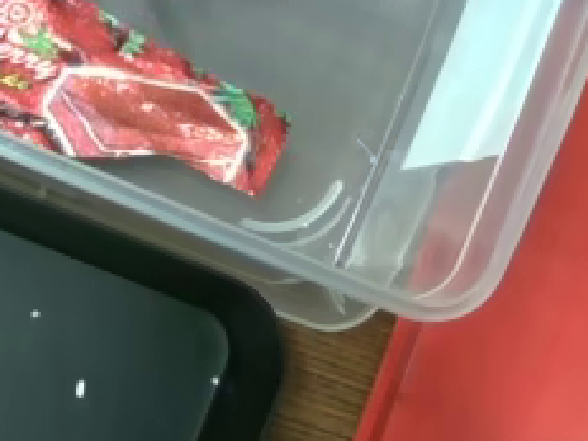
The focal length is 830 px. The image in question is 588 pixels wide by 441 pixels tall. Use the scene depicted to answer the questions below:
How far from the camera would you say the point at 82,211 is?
10.30 inches

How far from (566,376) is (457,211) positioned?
130 millimetres

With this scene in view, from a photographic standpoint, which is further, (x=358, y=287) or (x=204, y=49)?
(x=204, y=49)

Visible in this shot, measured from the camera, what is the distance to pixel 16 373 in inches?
10.38

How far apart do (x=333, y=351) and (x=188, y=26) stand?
12.0 centimetres

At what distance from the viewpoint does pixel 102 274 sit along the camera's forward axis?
272mm

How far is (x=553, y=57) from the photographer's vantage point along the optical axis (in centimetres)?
21.4

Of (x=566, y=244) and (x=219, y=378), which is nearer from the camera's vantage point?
(x=219, y=378)

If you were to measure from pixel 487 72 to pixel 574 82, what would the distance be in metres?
0.039

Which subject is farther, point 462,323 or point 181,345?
point 462,323

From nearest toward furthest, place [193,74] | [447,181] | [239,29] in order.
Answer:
[447,181]
[193,74]
[239,29]

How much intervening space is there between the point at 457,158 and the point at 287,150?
7.0 centimetres

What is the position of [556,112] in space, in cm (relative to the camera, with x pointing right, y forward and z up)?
(6.7, 20.7, 2.7)

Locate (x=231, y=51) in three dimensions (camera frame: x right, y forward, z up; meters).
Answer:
(-0.020, 0.287, 0.056)

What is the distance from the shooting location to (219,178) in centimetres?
27.2

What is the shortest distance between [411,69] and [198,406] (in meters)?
0.141

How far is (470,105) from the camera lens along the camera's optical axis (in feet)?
0.804

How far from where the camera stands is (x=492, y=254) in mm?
197

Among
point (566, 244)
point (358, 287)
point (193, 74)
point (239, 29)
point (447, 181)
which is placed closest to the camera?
point (358, 287)

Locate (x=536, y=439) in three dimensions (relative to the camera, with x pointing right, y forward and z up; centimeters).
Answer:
(9.5, 30.8, -8.6)

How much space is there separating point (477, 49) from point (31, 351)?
169 mm

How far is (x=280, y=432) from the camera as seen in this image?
11.23 inches

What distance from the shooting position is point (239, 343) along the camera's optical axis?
27.9cm
